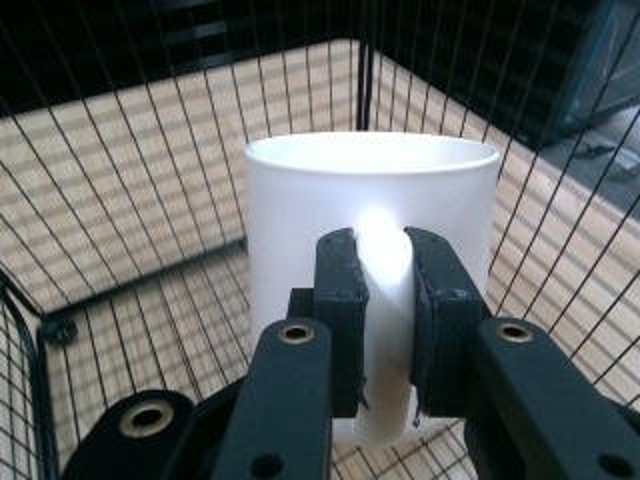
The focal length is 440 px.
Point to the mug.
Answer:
(371, 231)

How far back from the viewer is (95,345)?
0.748 feet

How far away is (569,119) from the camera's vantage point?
4.087 ft

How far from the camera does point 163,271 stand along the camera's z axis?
0.833ft

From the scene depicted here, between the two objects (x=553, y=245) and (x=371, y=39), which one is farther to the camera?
(x=553, y=245)

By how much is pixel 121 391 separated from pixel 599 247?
282 mm

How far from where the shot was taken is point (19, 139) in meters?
0.367

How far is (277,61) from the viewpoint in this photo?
1.529ft

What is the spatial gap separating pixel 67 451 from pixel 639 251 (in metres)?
0.323

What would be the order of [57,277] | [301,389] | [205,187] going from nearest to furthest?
[301,389]
[57,277]
[205,187]

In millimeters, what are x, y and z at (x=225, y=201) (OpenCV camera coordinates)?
(-66, -27, 306)

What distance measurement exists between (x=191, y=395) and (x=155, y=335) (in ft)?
0.138

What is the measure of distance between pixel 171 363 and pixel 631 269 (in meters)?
0.264

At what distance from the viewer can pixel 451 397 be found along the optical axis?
7.7 centimetres

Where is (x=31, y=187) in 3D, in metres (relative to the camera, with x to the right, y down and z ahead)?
(-0.208, -0.038, 0.323)

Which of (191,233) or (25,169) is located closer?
(191,233)

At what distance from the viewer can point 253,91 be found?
0.423 meters

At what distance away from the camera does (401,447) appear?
0.186 meters
